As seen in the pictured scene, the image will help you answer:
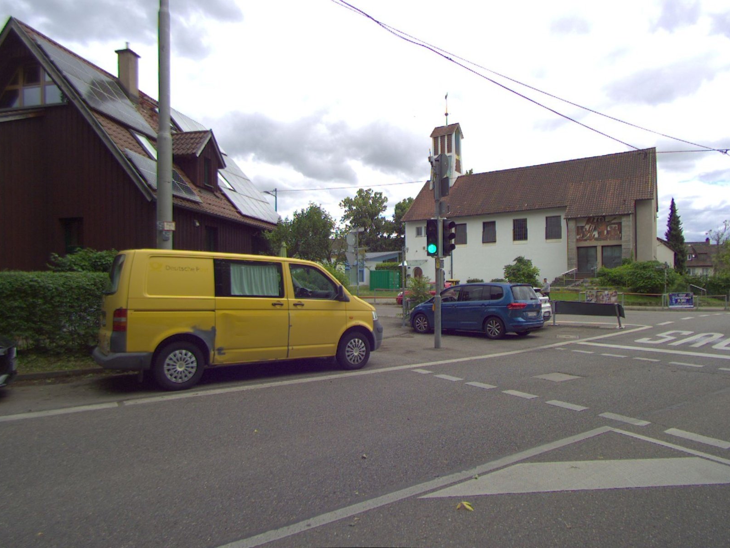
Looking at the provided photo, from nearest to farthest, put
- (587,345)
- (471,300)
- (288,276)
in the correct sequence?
(288,276), (587,345), (471,300)

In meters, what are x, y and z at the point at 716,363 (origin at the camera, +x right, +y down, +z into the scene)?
(6.43, 1.58, 8.14)

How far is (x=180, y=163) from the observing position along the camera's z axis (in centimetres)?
1642

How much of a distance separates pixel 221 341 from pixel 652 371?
7.04 metres

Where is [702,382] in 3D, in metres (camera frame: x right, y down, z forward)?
(5.03, 1.56, 6.62)

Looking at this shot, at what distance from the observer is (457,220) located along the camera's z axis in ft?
165

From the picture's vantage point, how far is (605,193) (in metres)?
41.4

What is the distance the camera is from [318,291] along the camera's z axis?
7686mm

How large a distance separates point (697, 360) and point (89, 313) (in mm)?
11536

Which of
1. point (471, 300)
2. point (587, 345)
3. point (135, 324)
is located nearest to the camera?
point (135, 324)

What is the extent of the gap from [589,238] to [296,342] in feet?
132

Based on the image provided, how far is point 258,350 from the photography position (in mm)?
7052

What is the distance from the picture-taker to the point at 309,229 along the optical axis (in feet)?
59.2

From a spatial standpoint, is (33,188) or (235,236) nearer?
(33,188)

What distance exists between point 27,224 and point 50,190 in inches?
46.7

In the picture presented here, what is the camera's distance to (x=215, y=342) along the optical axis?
667 cm

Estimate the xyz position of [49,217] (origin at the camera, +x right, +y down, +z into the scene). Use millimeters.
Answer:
(-9827, -1689, 14108)

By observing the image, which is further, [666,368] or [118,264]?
[666,368]

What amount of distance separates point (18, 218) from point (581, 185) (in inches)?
1741

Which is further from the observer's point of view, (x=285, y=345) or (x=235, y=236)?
(x=235, y=236)

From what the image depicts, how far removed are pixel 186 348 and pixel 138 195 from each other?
28.6 feet

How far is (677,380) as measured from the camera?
686 centimetres

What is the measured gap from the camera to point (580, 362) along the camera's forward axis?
27.5 ft
